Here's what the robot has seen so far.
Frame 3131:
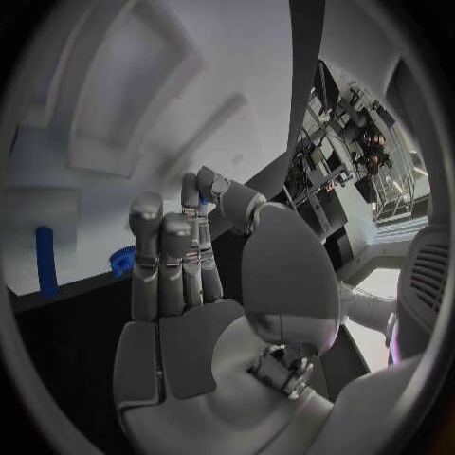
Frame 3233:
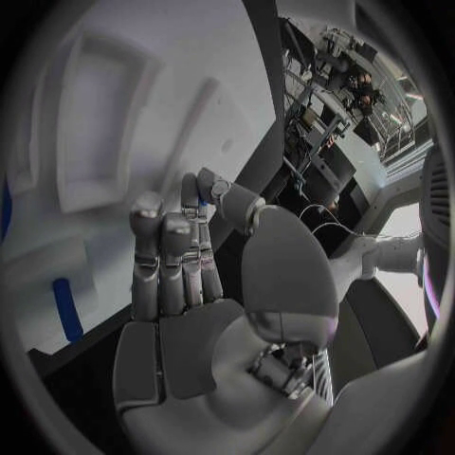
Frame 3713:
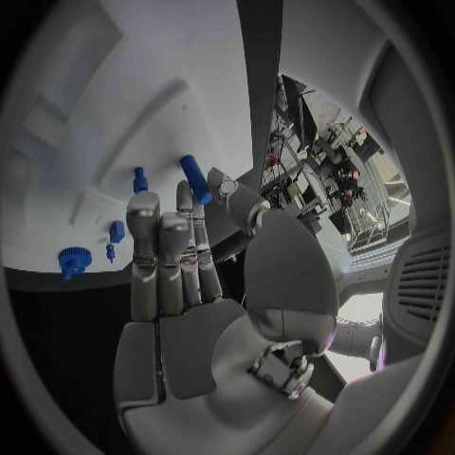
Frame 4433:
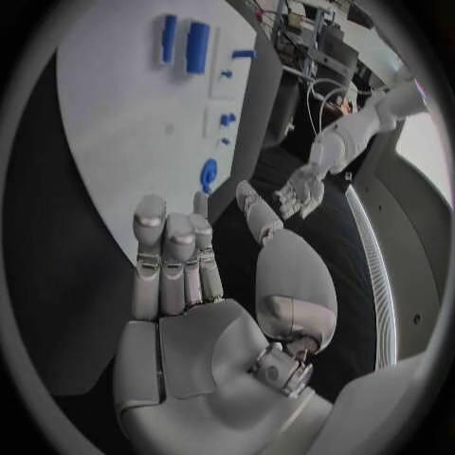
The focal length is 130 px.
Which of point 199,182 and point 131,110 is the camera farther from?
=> Point 199,182
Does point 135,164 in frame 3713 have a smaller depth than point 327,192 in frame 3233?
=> Yes
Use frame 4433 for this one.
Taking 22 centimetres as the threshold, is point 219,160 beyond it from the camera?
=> Yes
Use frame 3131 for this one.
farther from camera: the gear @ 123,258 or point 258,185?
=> Point 258,185
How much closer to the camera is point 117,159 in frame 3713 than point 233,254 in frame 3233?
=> 148.0 centimetres
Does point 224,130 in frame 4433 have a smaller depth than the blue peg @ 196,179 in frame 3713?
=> No
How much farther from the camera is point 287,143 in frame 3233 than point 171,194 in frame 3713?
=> 91.0 centimetres
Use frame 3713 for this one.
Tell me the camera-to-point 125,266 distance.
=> 28.2 centimetres
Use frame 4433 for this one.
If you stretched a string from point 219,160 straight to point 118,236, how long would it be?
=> 29.2 centimetres
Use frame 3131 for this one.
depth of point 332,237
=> 226.2 centimetres
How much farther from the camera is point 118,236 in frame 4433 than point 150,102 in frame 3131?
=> 10.1 centimetres
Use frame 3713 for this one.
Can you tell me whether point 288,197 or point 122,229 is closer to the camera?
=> Point 122,229
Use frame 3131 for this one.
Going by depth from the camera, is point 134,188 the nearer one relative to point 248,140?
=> Yes
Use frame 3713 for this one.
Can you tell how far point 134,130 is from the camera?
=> 7.2 centimetres
